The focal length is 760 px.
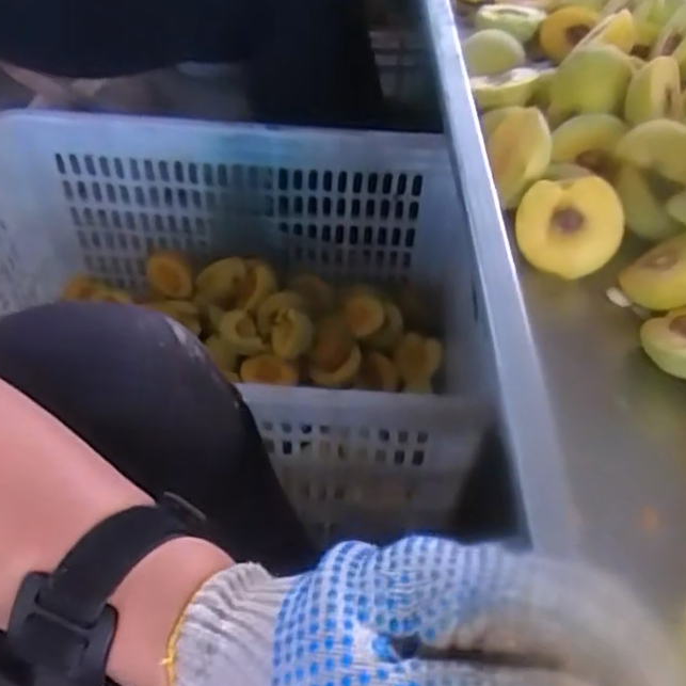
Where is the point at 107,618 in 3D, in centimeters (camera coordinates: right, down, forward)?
(-7.3, 8.6, 23.3)

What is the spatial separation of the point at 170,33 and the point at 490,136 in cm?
54.5

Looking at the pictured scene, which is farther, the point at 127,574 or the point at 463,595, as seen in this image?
the point at 127,574

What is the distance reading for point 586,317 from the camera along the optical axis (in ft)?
1.65

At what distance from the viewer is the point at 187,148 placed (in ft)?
2.74

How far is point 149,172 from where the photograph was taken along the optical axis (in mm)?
863

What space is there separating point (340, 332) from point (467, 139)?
1.261 feet

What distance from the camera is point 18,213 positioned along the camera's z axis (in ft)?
2.88

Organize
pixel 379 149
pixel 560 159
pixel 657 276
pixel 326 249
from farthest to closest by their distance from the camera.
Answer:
pixel 326 249 → pixel 379 149 → pixel 560 159 → pixel 657 276

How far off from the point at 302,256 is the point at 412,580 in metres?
0.76

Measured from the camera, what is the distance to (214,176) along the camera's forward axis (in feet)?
2.82

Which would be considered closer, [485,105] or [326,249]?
[485,105]

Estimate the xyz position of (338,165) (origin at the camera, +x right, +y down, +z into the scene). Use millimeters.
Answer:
(-5, -195, 839)

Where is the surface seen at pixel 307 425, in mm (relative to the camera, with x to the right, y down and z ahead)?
(-29, 66, 610)

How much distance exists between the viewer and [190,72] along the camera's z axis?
1143 millimetres

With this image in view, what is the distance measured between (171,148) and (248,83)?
35.0 centimetres

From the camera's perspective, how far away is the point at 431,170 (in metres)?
0.83

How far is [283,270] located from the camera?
96.1 cm

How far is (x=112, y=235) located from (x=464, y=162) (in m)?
0.56

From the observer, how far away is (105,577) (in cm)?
23.5

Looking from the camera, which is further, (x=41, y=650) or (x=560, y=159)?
(x=560, y=159)

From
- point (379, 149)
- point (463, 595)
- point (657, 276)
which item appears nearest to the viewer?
point (463, 595)

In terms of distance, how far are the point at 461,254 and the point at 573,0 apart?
0.977 feet
